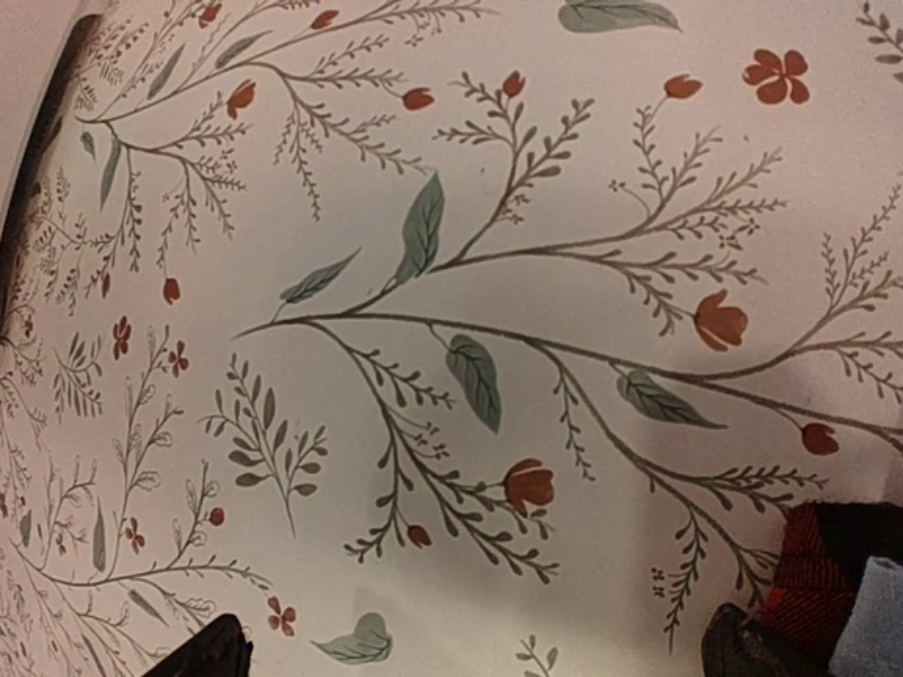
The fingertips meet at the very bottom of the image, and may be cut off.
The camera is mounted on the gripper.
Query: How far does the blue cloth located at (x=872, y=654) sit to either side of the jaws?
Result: right: 2.1in
